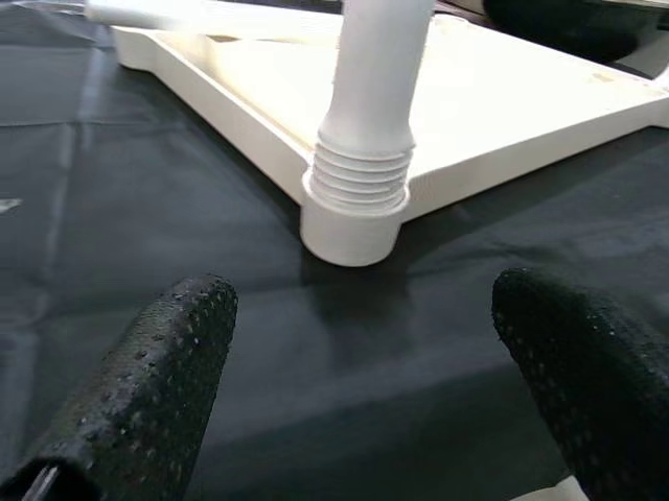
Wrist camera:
Can you tell if the point at (278, 265) is closer to the camera than the point at (179, 204)? Answer yes or no.
yes
hey which is further back, the point at (502, 231) or the point at (143, 278)
Tell me briefly.
Probably the point at (502, 231).
What's the z-distance of the point at (386, 354) from the camera? Tell me briefly.
Roughly 18.1 centimetres from the viewpoint.
The point at (377, 177) and the point at (539, 315): which of them is farther from the lens? Answer in a sentence.
That would be the point at (377, 177).
Estimate the true distance between the point at (502, 231) and the point at (143, 278). Answer in a sentence.
The distance is about 20.7 centimetres.
